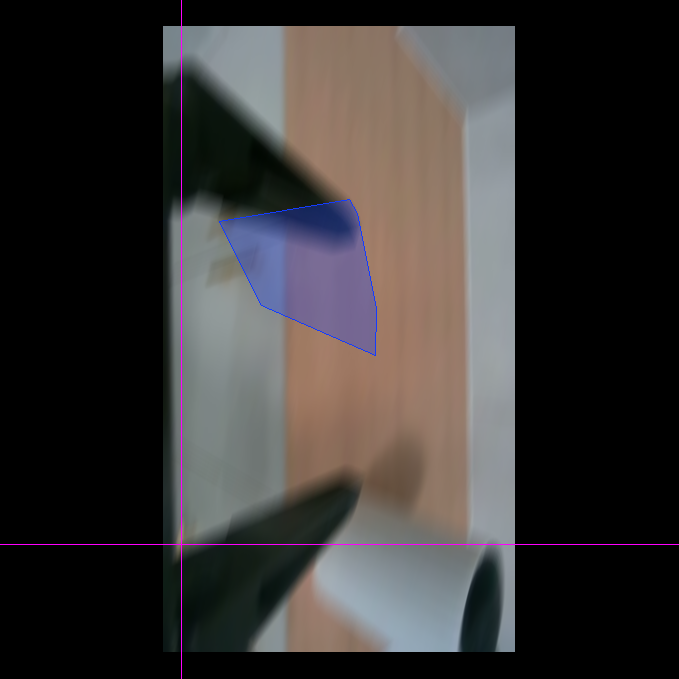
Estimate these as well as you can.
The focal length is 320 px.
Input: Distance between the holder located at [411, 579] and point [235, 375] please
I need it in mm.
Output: About 360 millimeters.
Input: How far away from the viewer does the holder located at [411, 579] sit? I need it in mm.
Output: About 328 millimeters.
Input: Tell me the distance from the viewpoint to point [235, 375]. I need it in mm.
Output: About 513 millimeters.
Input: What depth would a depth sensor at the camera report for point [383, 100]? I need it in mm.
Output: About 573 millimeters.
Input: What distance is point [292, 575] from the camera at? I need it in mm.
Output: About 87 millimeters.
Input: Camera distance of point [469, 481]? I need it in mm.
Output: About 819 millimeters.
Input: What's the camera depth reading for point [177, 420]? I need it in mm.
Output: About 722 millimeters.
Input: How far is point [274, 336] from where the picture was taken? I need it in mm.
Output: About 419 millimeters.
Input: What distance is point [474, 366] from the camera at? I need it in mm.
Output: About 821 millimeters.
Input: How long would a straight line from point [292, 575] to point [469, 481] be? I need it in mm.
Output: About 872 millimeters.
